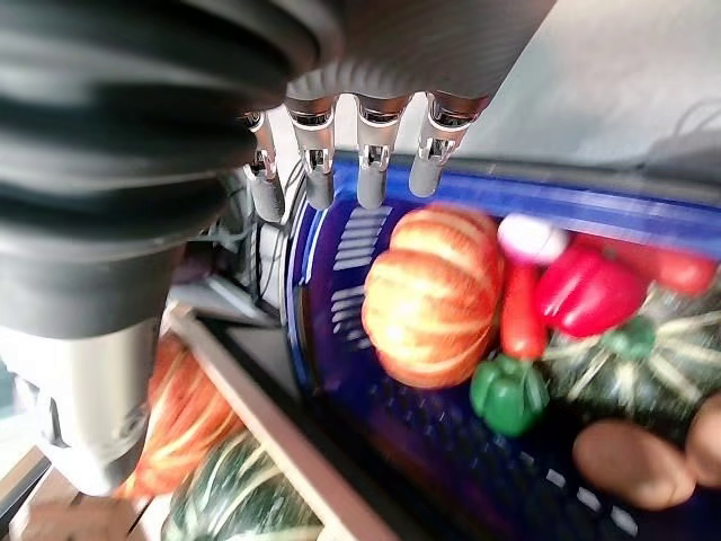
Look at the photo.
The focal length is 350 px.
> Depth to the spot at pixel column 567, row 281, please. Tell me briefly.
Its depth is about 33.8 centimeters.
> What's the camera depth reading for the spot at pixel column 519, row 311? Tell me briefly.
I'd say 37.0 centimeters.
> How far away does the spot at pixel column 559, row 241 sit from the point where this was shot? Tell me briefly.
34.7 centimeters, roughly.
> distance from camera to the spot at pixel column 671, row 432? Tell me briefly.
Roughly 32.8 centimeters.
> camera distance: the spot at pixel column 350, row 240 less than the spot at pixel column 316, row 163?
No
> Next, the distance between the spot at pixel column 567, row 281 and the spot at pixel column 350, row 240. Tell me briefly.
They're about 21.9 centimeters apart.
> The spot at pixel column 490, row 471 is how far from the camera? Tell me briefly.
37.8 centimeters, roughly.
